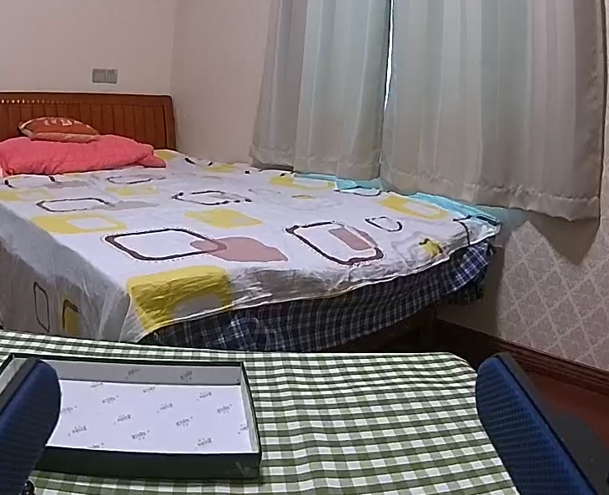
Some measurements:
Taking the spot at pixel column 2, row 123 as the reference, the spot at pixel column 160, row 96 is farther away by 0.78 metres.
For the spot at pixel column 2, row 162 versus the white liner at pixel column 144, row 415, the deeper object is the spot at pixel column 2, row 162.
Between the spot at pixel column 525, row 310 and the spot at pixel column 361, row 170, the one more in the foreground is the spot at pixel column 525, row 310.
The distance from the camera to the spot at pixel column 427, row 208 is 1.90 metres.
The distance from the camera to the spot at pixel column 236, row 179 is 2.29 metres.
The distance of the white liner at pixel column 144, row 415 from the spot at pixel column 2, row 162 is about 2.02 metres.
